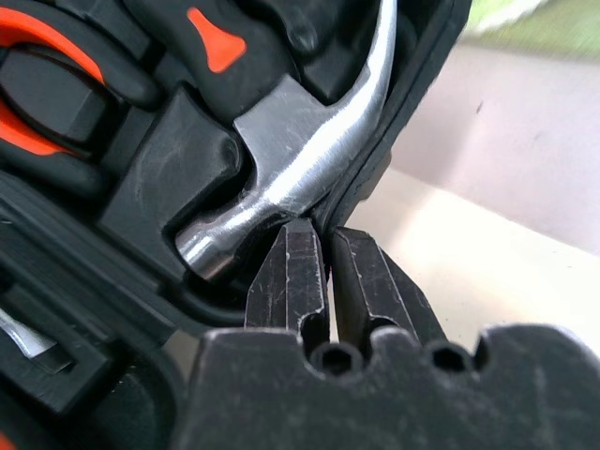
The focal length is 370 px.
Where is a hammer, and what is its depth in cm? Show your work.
Position in the image: (300, 169)
Endpoints: (262, 99), (336, 183)
Size in the image = √((336 - 262)² + (183 - 99)²) = 112 px
Actual size ≈ 2.9 cm
Distance from the camera = focal length × actual size / size in the image = 370 × 2.9 / 112 = 9.6 cm
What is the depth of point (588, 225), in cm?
15.9
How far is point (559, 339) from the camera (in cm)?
4.2
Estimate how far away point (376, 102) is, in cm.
9.3
